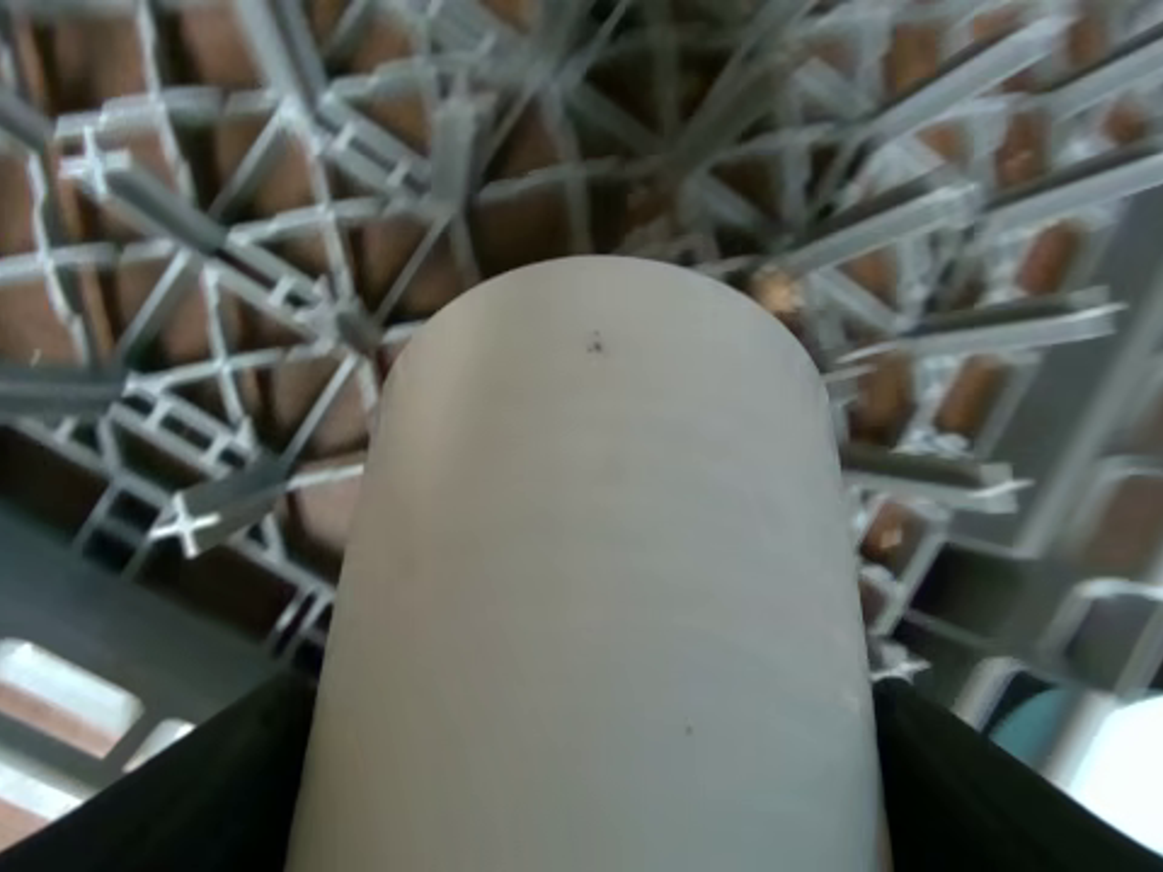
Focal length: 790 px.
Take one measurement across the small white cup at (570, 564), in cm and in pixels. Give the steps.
True span ≈ 5.9 cm
Edges: (345, 564), (854, 564)
Span in the image = 854 - 345 = 509 px
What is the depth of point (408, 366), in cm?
10.4
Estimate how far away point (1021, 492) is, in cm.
26.0
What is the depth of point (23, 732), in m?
0.154
